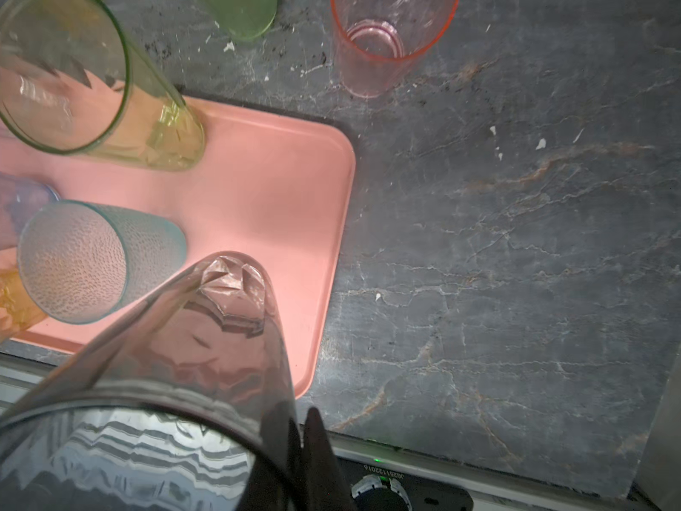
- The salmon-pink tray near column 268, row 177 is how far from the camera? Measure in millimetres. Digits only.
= 283
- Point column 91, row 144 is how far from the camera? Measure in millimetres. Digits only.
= 137
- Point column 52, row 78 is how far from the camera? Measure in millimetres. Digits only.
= 157
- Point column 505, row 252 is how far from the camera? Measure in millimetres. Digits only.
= 317
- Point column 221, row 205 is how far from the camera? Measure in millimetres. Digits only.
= 281
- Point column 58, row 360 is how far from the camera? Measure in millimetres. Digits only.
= 284
